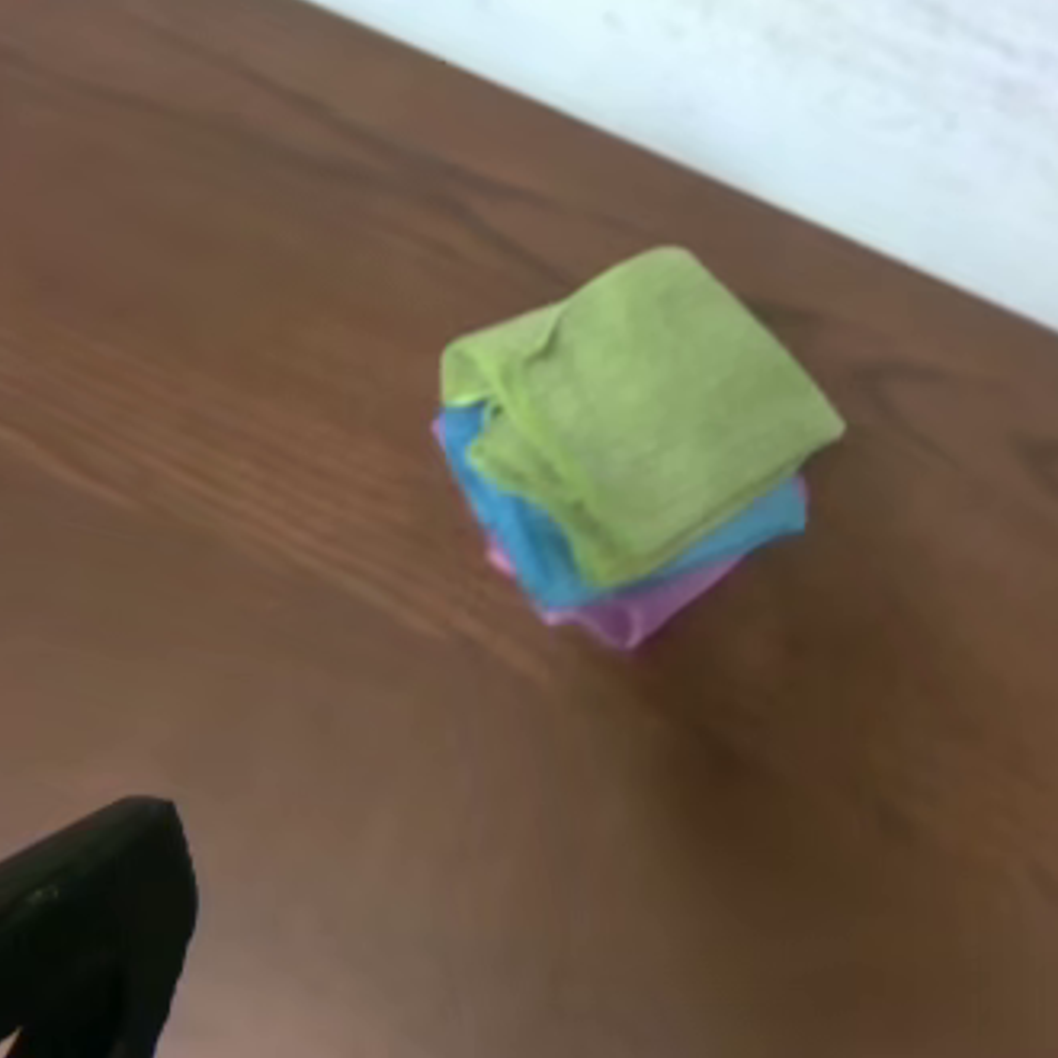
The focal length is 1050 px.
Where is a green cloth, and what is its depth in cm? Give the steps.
Pixel: (662, 415)
Endpoints: (559, 307), (714, 523)
Apparent size = √((714 - 559)² + (523 - 307)²) = 266 px
True size ≈ 12.0 cm
Distance from the camera = focal length · true size / apparent size = 1050 · 12.0 / 266 = 47.4 cm
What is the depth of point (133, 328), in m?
0.526
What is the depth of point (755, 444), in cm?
48.5
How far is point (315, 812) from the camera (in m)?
0.443
